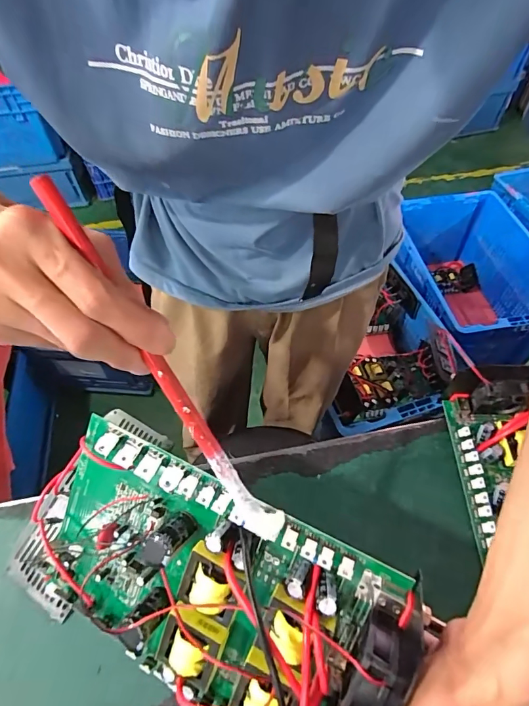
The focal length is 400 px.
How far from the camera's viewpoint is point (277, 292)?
44.8cm

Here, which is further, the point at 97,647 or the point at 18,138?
the point at 18,138

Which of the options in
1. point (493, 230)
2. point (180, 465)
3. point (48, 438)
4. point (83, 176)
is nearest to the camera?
point (180, 465)

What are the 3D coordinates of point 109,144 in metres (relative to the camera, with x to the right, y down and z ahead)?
(-0.108, -0.145, 0.282)

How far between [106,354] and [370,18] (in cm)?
21.2

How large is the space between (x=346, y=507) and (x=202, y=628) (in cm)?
18.6

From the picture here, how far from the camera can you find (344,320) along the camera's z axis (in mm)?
513

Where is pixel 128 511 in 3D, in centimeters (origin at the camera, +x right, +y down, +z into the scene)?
(-11.7, 13.7, 35.1)

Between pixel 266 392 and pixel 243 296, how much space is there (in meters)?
0.274

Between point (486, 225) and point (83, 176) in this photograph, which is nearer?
point (486, 225)

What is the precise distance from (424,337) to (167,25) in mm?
1103

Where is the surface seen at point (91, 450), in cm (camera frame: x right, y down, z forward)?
(-14.7, 8.3, 34.4)

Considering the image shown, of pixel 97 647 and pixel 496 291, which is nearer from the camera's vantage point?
pixel 97 647

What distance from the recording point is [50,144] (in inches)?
66.46

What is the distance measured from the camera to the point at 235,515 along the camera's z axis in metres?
0.302

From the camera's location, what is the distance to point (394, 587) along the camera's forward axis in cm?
28.6

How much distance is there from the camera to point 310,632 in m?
0.266

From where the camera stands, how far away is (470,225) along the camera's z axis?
5.021 feet

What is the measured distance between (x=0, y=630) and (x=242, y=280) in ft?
1.341

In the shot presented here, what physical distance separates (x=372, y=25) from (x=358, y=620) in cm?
36.8

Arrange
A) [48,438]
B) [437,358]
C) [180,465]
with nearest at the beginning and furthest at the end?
1. [180,465]
2. [437,358]
3. [48,438]

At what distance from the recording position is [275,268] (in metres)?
0.428

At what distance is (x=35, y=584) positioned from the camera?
0.387 meters
